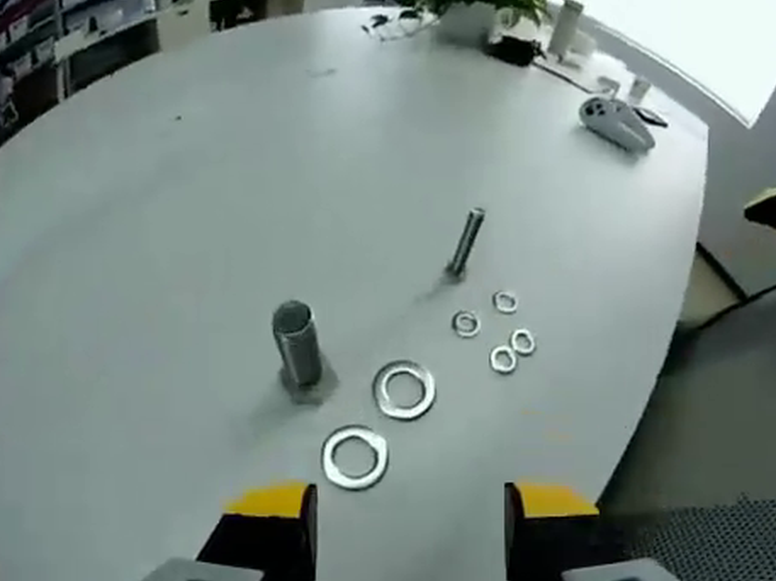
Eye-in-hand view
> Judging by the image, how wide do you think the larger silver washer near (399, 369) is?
3.6 centimetres
